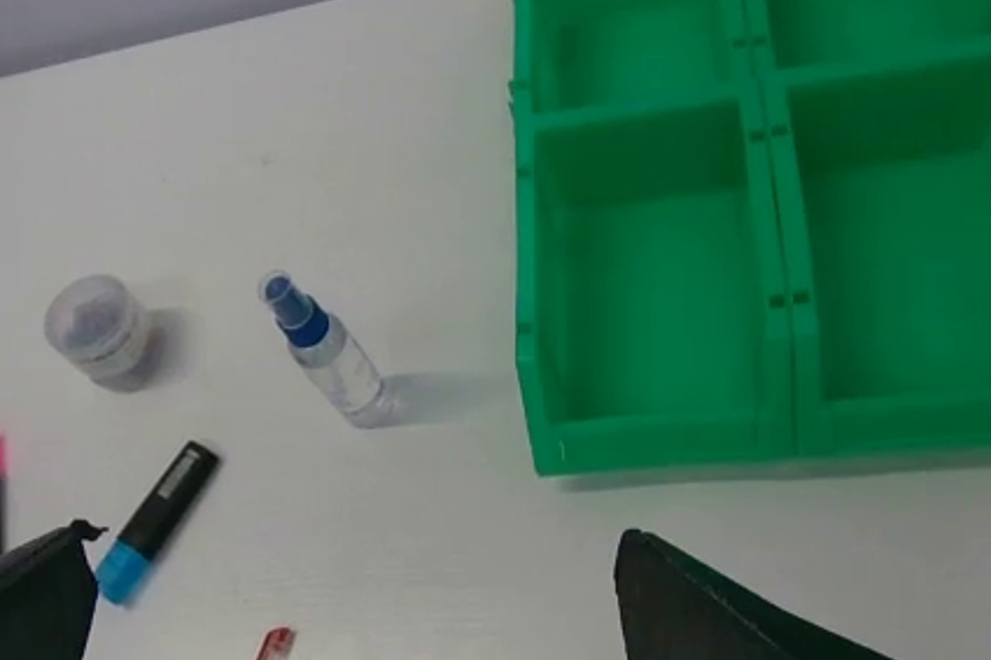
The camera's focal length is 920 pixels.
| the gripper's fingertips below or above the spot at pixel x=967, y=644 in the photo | above |
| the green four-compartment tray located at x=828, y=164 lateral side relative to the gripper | right |
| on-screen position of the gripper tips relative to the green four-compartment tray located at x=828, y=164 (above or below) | below |
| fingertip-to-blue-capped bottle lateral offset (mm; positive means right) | -27 |
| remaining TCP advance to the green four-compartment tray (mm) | 338 |
